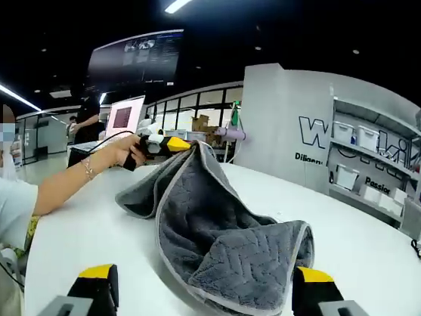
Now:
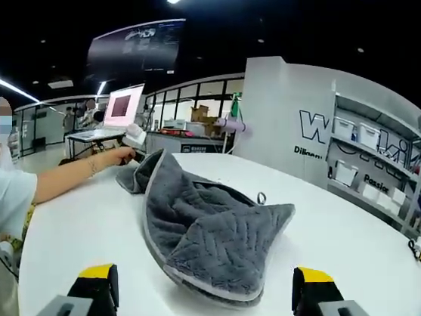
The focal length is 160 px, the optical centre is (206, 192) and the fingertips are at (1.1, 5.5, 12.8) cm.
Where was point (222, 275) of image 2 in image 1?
[248, 293]
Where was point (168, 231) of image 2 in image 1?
[182, 247]
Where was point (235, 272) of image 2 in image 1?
[260, 289]
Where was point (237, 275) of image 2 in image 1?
[262, 292]
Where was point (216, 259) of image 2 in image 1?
[242, 277]
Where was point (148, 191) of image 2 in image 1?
[161, 207]
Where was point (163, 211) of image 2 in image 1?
[178, 227]
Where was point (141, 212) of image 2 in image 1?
[152, 228]
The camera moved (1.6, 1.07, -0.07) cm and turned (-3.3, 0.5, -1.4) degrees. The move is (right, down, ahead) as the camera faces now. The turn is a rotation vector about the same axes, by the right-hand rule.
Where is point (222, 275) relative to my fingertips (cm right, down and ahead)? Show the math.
Match in image 1: (248, 293)
Lens distortion: too large to triangulate
Depth by eye ~ 14.4 cm
Right of the camera ~ 1.6 cm
Down from the camera ~ 8.3 cm
From the fingertips = (right, down, depth) - fingertips = (1.6, 8.3, 14.4) - (1.1, 5.5, 12.8) = (0.5, 2.8, 1.6) cm
If I closed now, would that point be between the fingertips? no
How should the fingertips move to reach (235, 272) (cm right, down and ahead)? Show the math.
Match in image 1: (260, 289)
Lens distortion: too large to triangulate
Depth by eye ~ 14.7 cm
Right of the camera ~ 3.0 cm
Down from the camera ~ 8.2 cm
From the fingertips = (right, down, depth) - fingertips = (3.0, 8.2, 14.7) - (1.1, 5.5, 12.8) = (1.9, 2.7, 1.9) cm
If I closed now, would that point be between the fingertips? no
